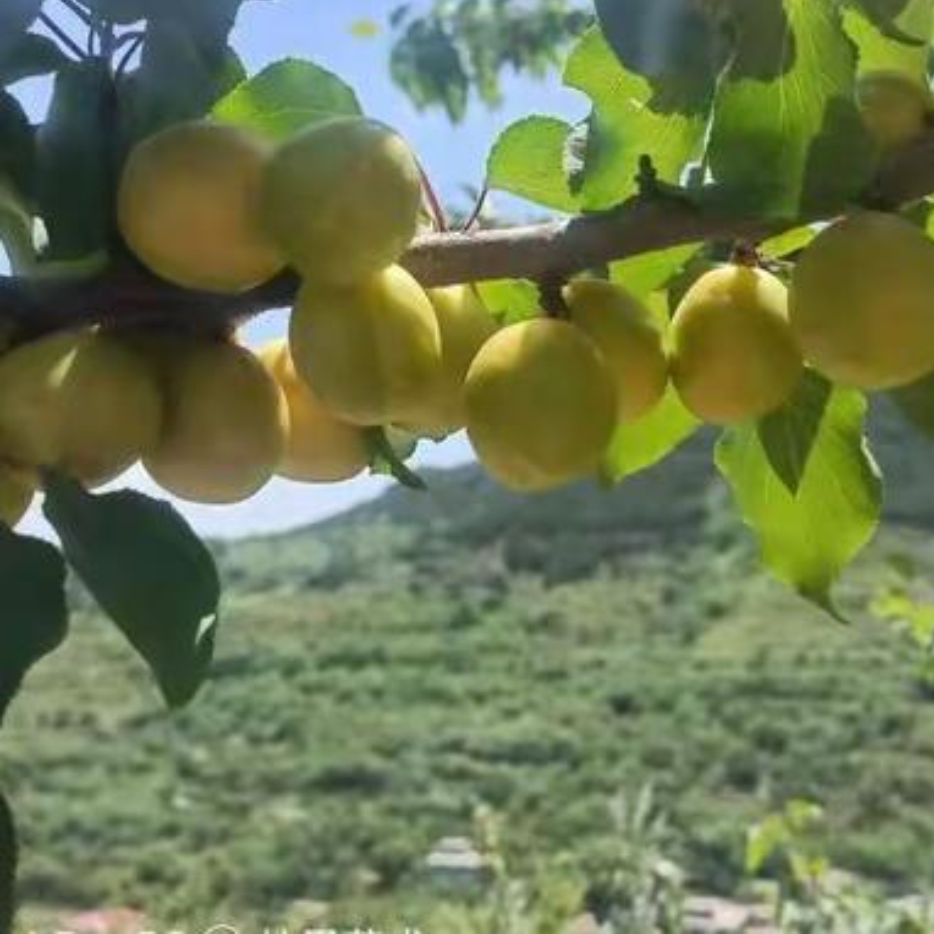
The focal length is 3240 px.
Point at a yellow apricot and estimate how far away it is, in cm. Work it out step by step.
Location: (876, 301)
Opposite edges: (861, 213), (888, 387)
Apparent span = √((888 − 861)² + (387 − 213)²) = 176 px
Real span ≈ 4.1 cm
Depth = focal length × real span ÷ apparent span = 3240 × 4.1 ÷ 176 = 75.5 cm
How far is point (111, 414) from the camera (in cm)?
74.3
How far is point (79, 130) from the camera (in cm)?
75.3
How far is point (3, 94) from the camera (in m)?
0.769
